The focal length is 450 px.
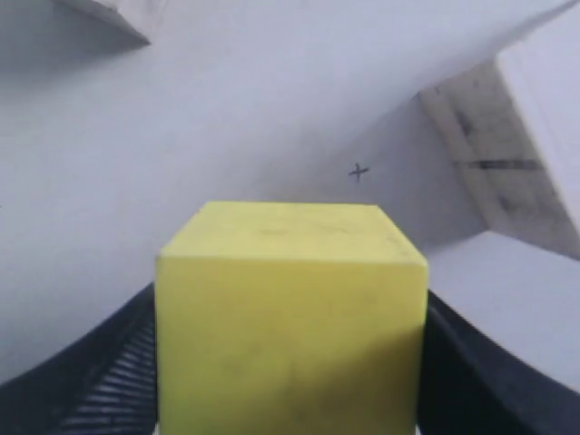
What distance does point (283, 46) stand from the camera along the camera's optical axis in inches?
8.43

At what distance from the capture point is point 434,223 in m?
0.231

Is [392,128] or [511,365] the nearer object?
[511,365]

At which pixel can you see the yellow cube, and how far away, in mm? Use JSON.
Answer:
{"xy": [290, 300], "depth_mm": 98}

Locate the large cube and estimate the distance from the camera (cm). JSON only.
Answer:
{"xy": [535, 135], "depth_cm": 14.8}

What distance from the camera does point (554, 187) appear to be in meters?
0.152

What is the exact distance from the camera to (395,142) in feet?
0.733

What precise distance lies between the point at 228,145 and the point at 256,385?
0.465 ft

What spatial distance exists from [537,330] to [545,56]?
0.158m

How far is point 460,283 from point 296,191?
99 mm

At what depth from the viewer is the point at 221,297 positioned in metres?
0.098

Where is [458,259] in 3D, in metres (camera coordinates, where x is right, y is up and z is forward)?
(0.088, -0.022, 0.235)

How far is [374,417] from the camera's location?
104mm

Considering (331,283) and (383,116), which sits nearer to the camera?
(331,283)

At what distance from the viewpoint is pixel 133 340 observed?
0.291 ft

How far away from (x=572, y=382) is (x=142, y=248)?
0.789 ft

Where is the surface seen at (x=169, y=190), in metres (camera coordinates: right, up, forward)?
(-0.060, 0.014, 0.223)

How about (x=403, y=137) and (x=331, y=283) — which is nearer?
(x=331, y=283)

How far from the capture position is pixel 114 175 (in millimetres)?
221
